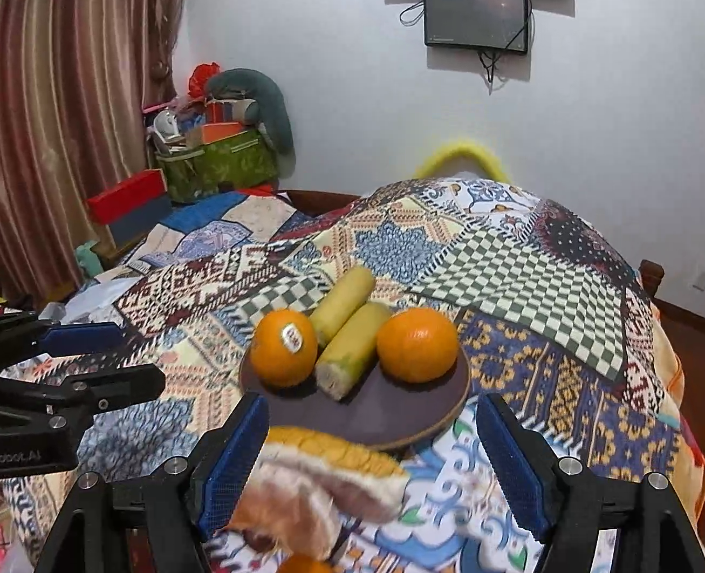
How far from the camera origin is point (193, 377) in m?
0.271

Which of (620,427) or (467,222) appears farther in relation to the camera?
(467,222)

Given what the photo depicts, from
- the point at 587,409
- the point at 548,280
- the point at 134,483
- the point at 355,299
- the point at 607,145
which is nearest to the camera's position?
the point at 134,483

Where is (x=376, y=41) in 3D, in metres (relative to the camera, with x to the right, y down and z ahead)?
(0.085, -1.046, 1.137)

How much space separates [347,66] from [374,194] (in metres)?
0.972

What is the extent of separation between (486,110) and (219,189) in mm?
1072

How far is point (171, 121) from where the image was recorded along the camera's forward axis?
1487 millimetres

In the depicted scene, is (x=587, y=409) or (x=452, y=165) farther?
(x=452, y=165)

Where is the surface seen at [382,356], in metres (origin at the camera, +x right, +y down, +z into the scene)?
(0.024, 0.056, 0.264)

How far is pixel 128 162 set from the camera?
4.536ft

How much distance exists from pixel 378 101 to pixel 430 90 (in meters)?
0.235

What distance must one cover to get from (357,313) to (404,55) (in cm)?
129.8

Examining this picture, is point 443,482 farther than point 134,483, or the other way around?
point 443,482

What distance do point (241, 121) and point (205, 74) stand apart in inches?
20.87

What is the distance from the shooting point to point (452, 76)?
3.594ft

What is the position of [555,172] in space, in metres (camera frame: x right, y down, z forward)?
(0.800, -0.477, 1.101)

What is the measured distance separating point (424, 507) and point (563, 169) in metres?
1.350

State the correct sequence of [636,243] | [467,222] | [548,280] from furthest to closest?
[636,243]
[467,222]
[548,280]

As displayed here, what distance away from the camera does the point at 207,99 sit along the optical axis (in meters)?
1.476

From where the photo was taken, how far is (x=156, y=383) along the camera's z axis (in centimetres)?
13.5

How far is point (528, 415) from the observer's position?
222 mm

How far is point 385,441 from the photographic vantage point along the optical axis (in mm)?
200

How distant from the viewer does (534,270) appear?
41.0 cm
